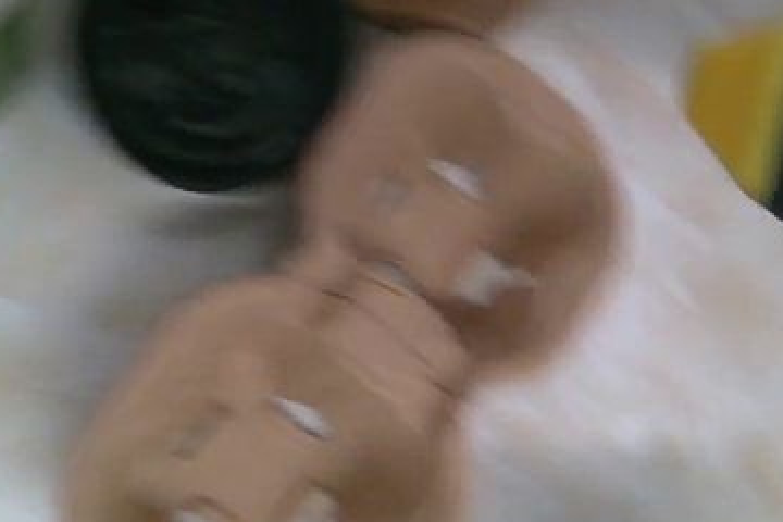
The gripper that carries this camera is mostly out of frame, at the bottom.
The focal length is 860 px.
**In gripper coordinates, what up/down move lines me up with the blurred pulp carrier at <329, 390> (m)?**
Down: 0.102 meters.

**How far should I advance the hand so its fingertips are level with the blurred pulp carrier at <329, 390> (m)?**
~0.149 meters.

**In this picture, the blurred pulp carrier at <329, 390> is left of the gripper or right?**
Left.

